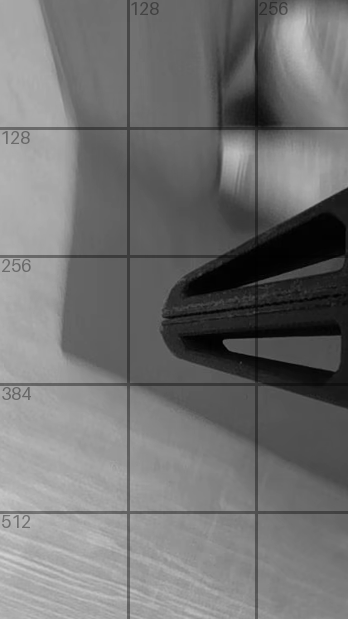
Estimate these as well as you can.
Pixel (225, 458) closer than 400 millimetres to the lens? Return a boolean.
True
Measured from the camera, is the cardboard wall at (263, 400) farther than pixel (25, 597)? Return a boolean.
True
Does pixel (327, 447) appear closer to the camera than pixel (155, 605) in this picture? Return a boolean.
False
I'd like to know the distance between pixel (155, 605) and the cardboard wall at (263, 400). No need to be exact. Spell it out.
Eighty-eight millimetres.
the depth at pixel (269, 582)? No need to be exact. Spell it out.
One hundred ninety-four millimetres.
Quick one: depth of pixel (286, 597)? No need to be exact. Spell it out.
One hundred ninety-three millimetres.
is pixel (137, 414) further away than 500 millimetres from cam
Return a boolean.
False
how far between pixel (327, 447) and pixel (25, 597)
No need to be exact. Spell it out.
One hundred twenty-eight millimetres.
